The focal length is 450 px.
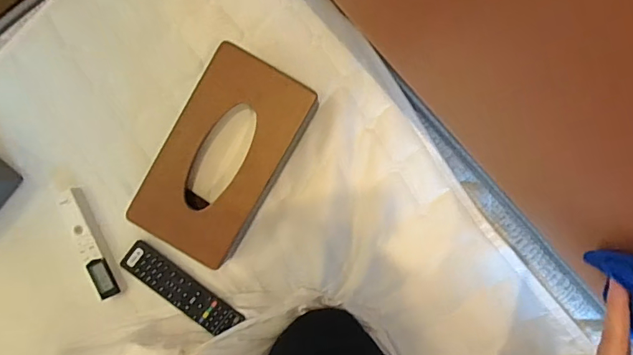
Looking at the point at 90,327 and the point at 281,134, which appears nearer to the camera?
the point at 281,134

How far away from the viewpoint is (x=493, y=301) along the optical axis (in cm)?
57.8

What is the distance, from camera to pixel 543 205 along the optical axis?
533 millimetres

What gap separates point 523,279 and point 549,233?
0.257ft

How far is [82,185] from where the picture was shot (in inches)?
23.83

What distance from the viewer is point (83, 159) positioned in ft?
1.971

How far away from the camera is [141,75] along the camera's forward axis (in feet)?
1.966

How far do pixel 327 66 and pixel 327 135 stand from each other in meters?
0.091

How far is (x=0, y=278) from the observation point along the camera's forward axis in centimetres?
61.0

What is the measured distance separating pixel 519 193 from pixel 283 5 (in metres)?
0.383

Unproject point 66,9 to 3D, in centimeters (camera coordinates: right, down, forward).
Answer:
(-33.6, -22.6, 60.9)

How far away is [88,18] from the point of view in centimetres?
60.4

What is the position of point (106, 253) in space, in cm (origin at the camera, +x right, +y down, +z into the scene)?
(-28.4, 10.2, 60.4)

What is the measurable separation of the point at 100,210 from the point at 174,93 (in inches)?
7.42

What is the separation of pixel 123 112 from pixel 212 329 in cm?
31.5

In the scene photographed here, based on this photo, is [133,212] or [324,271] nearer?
[133,212]

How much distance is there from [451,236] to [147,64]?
0.459 metres

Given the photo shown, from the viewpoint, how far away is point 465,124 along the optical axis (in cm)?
55.6

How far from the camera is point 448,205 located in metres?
0.578

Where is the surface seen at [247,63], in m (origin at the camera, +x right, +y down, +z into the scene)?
(-0.080, -0.134, 0.528)
